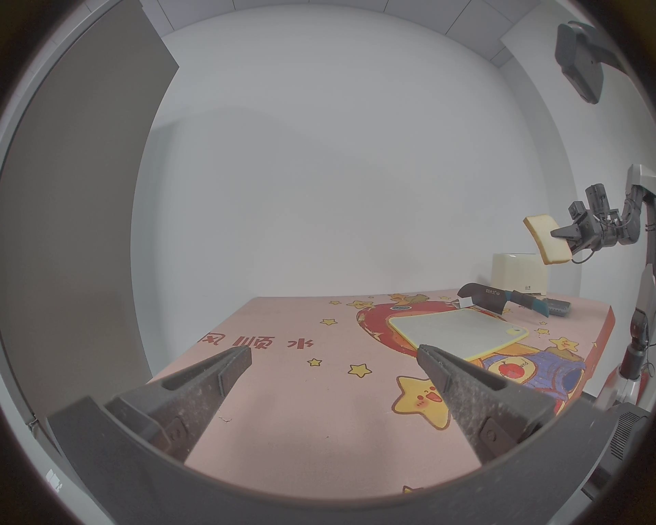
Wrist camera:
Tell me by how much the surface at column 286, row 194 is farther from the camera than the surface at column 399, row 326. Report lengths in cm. By about 25.9cm.
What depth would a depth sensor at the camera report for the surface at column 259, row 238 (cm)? I'd estimate 58.9cm.
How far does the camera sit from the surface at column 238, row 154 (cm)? About 56.8cm from the camera.
